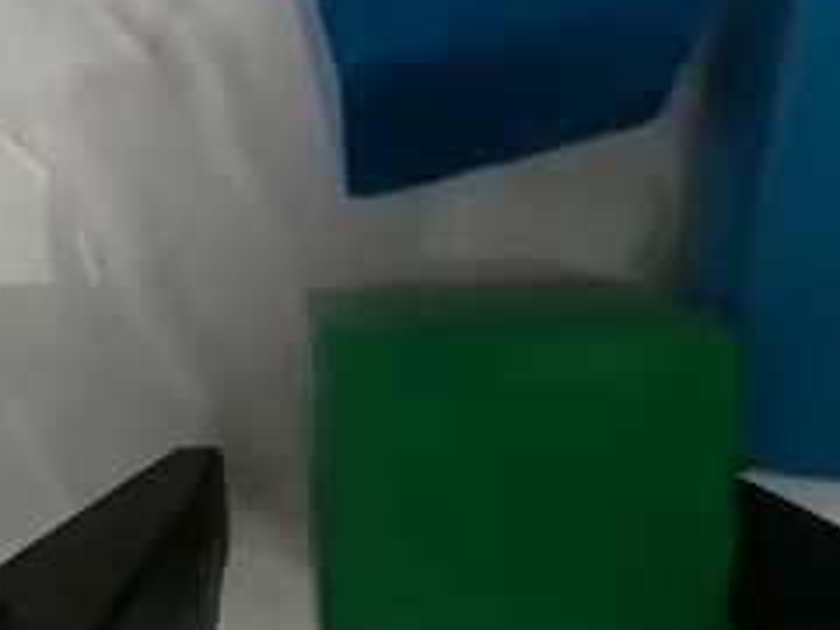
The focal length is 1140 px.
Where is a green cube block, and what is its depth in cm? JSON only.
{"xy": [519, 495], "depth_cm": 8.1}
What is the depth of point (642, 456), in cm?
8.1
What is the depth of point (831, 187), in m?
0.091
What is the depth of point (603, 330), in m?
0.081
